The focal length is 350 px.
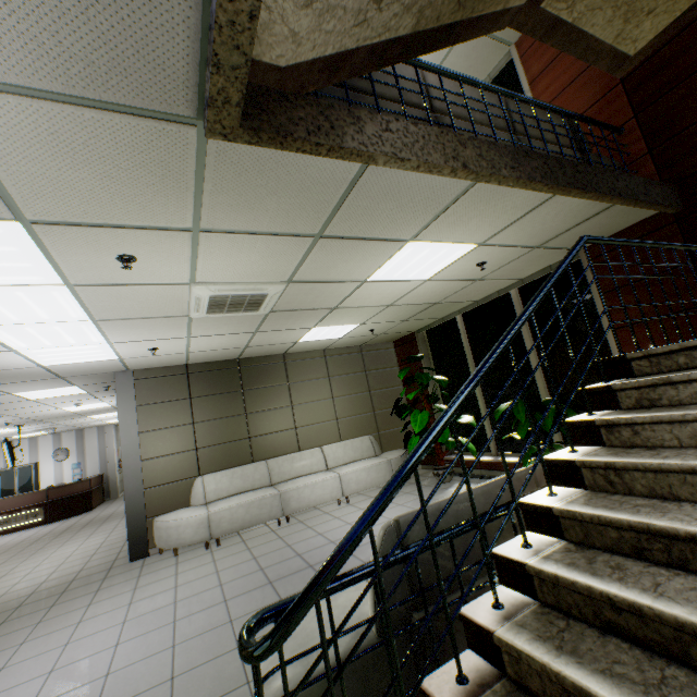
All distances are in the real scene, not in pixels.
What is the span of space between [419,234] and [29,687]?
208 inches

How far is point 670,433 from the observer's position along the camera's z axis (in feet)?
6.03

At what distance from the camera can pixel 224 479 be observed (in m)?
6.62

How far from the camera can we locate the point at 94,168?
1.90 meters

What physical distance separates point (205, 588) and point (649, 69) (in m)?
8.10

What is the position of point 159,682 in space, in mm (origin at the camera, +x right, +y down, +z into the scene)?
(-1465, 2587, 2701)

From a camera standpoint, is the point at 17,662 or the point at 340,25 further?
the point at 17,662

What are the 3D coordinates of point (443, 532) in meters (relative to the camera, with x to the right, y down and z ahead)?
(0.54, 1.03, 1.96)

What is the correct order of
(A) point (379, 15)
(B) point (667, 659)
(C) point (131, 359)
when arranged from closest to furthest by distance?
(B) point (667, 659) < (A) point (379, 15) < (C) point (131, 359)

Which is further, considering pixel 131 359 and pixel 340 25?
pixel 131 359

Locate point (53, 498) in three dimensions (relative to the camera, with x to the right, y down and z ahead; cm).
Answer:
(-1028, 522, 1216)

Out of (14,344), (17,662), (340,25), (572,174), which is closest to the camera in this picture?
(340,25)

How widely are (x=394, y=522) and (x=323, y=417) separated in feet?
19.9

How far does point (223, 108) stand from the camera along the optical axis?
1.61m

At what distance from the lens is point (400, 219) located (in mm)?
3084

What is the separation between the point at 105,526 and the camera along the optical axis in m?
9.50

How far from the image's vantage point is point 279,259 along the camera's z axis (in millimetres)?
3379

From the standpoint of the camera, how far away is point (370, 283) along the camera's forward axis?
4.55 metres

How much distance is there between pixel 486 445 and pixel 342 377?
6591mm

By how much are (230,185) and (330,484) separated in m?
5.84

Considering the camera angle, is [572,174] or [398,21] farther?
[572,174]

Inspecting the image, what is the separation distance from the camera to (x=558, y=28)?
3523mm

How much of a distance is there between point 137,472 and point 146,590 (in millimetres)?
2242
